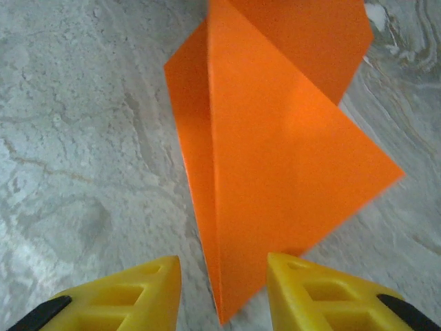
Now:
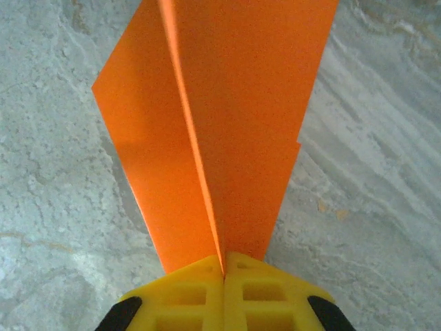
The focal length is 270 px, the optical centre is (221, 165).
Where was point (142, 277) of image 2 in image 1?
[152, 209]
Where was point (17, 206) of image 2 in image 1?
[41, 138]
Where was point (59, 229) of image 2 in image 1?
[81, 163]
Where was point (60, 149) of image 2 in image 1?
[86, 96]
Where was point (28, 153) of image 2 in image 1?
[54, 94]
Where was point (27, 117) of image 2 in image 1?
[55, 63]
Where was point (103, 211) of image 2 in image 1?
[122, 153]
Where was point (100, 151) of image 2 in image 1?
[123, 104]
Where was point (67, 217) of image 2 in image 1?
[89, 154]
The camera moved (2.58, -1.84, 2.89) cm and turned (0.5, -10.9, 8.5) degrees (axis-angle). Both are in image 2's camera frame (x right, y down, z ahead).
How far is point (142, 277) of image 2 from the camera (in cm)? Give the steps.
Match in image 1: (152, 209)
Lens distortion: small
Corrected for the turn = (152, 209) rotated by (-0.5, 10.9, -8.5) degrees = (212, 216)
Shift in x = 212 - 142 = 70 px
Pixels from centre = 212 - 221 = -9 px
Depth = (focal length * move right - pixels from centre * move ahead) / shift = (270 * 2.58 - (-9) * 2.89) / 70 = (696.6 - (-26.01)) / 70 = 722.61 / 70 = 10.3 cm
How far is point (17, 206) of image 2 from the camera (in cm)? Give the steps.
Match in image 1: (41, 138)
Lens distortion: small
Corrected for the turn = (41, 138) rotated by (-0.5, 10.9, -8.5) degrees = (106, 164)
Shift in x = 106 - 17 = 89 px
Pixels from centre = 106 - 221 = -115 px
Depth = (focal length * move right - pixels from centre * move ahead) / shift = (270 * 2.58 - (-115) * 2.89) / 89 = (696.6 - (-332.35)) / 89 = 1028.95 / 89 = 11.6 cm
